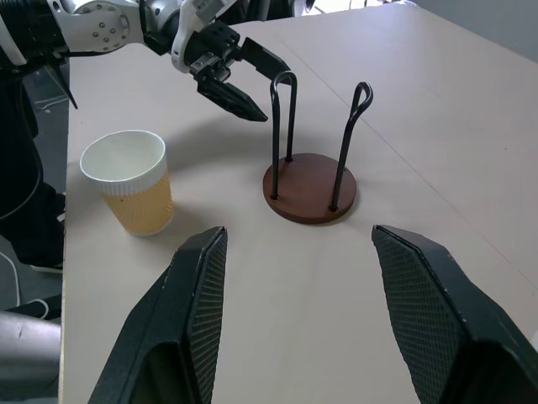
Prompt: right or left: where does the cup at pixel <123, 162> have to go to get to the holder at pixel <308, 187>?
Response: Right

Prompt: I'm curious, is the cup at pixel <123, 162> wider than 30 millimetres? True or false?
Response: True

